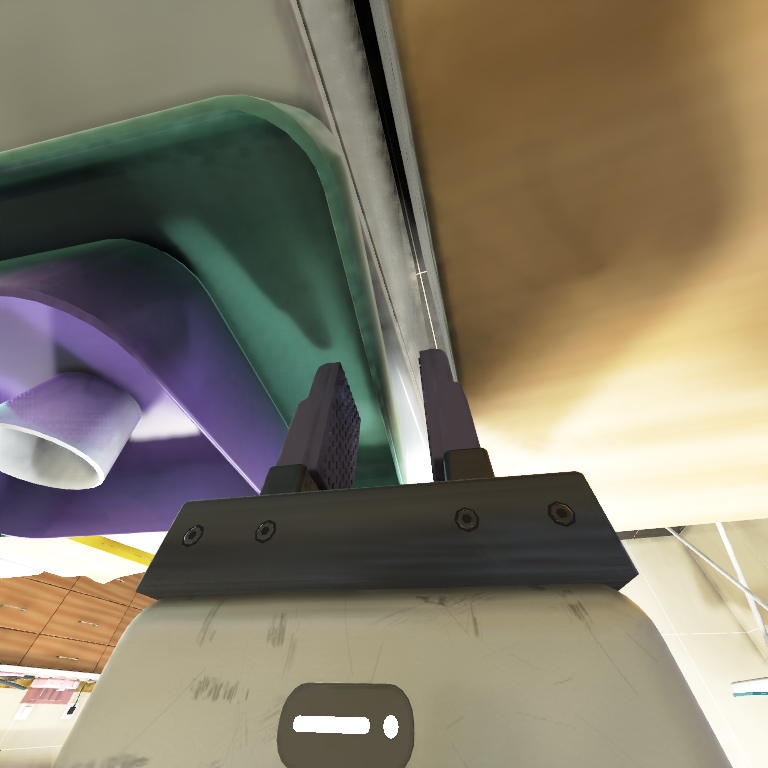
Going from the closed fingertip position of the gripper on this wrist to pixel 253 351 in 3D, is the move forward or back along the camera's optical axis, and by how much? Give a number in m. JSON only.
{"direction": "forward", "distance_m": 0.018}

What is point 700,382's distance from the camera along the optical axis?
14.9 cm

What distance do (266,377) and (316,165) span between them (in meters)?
0.12

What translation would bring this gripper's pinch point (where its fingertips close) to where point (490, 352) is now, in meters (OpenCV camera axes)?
(0.050, -0.017, 0.007)

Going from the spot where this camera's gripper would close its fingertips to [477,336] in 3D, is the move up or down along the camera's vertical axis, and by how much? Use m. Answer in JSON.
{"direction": "up", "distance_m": 0.024}

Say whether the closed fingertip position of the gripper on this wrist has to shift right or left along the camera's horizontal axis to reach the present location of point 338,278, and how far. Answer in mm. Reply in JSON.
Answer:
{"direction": "left", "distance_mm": 21}

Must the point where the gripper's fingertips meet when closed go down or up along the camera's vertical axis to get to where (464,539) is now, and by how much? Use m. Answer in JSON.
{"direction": "down", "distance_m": 0.027}

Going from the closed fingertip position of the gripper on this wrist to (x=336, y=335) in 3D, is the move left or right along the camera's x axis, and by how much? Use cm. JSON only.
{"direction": "left", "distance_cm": 2.5}

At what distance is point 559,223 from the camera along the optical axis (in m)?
0.10

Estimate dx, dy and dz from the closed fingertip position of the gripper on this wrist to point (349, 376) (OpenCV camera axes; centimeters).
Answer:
(-2.0, -0.6, 2.8)

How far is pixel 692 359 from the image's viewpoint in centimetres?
13.9

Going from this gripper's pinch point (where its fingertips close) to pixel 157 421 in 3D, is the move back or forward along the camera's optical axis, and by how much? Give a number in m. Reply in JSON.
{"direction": "forward", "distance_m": 0.050}

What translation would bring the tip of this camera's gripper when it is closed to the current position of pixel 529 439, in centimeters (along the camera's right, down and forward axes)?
(9.0, 3.3, 5.1)

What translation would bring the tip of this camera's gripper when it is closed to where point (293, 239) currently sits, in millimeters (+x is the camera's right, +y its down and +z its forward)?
(-37, -59, -18)

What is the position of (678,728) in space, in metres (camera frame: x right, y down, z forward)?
(0.036, 0.042, 0.035)

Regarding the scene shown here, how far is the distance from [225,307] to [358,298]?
0.08 metres

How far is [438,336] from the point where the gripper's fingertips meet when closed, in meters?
1.04

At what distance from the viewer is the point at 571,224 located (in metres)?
0.10

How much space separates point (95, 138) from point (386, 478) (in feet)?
0.66

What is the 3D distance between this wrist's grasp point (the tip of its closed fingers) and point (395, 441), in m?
0.03
